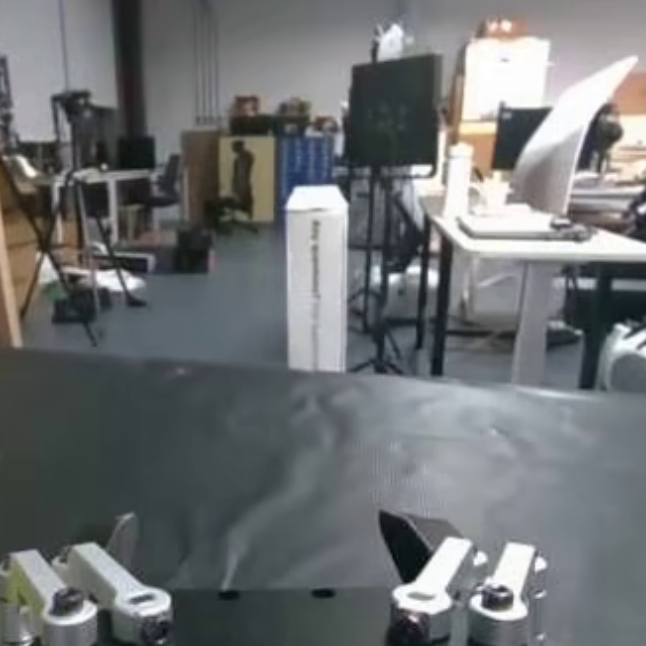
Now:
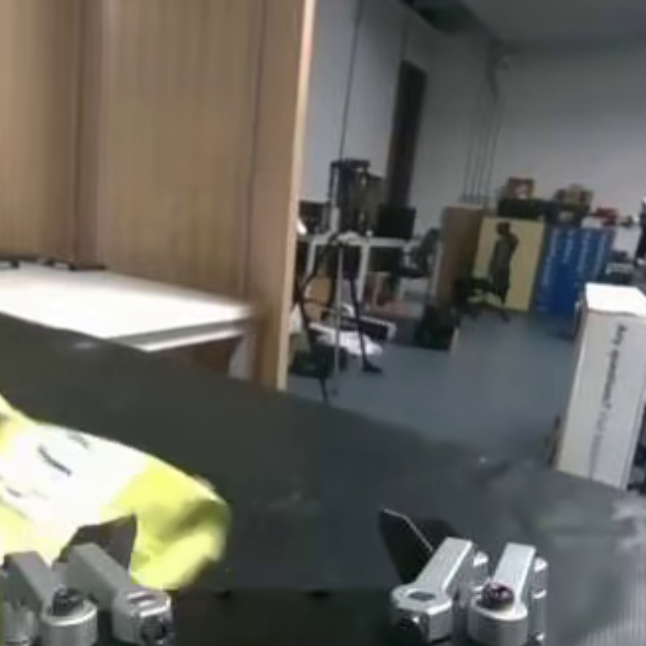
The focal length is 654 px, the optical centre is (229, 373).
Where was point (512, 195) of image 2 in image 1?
[241, 113]
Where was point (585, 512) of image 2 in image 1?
[258, 400]
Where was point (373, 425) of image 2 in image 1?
[77, 360]
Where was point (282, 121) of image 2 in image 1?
out of view
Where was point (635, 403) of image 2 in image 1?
[337, 289]
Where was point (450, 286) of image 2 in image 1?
[201, 209]
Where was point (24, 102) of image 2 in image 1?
out of view
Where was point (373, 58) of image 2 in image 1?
out of view
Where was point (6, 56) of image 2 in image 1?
out of view
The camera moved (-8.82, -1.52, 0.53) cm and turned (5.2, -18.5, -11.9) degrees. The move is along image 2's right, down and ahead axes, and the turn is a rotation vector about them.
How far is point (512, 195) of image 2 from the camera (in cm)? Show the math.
Same point in image 1: (241, 113)
Lens distortion: small
Corrected for the turn = (241, 113) rotated by (-5.2, 18.5, 11.9) degrees = (507, 194)
Disparity in x = 507 - 512 = -5 px, too small to triangulate
Depth by eye ≈ 687.9 cm
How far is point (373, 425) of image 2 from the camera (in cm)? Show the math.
Same point in image 1: (77, 360)
Lens distortion: small
Corrected for the turn = (77, 360) rotated by (-5.2, 18.5, 11.9) degrees = (289, 410)
Disparity in x = 289 - 373 = -84 px
Pixels from centre = 289 - 229 = 60 px
Depth = (focal length * move right - pixels from centre * move ahead) / disparity = (654 * (-8.82) - 60 * 0.53) / (-84) = (-5768.28 - 31.8) / (-84) = -5800.08 / (-84) = 69.0 cm
